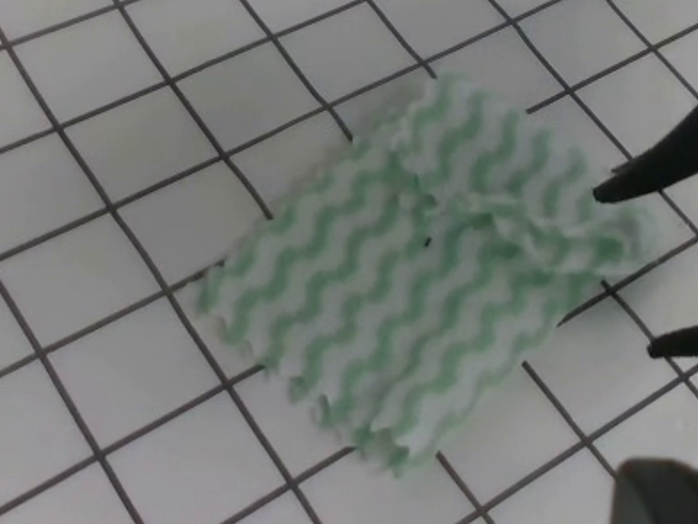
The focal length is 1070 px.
The distance from the camera to the cloth comes out to 387 mm.
To grasp the cloth, the gripper must open about 102 mm.
